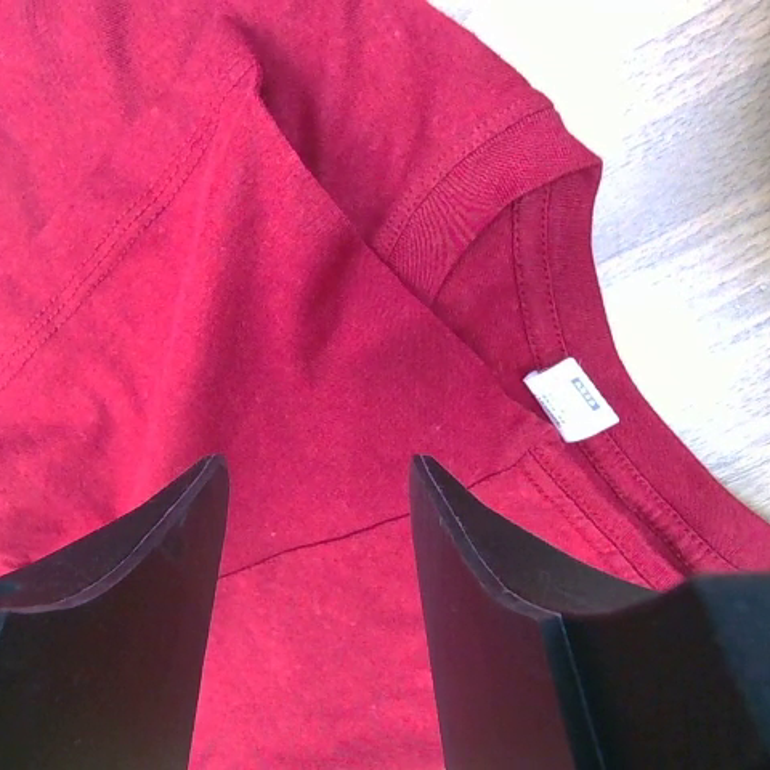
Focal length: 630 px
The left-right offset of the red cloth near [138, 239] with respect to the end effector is 6.1 centimeters left.
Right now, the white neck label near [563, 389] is 9.0 centimeters from the gripper tips.
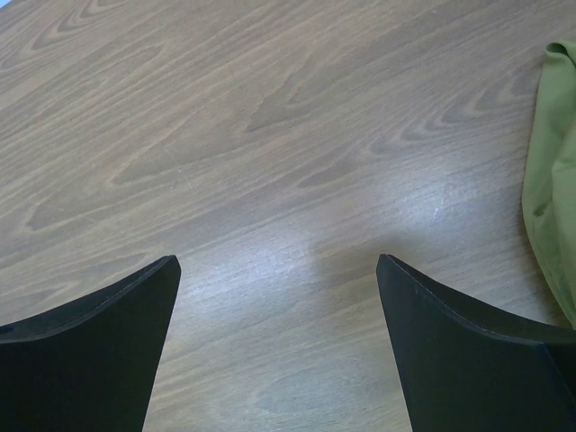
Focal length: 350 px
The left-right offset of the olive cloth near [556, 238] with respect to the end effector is 14.5 centimeters right.
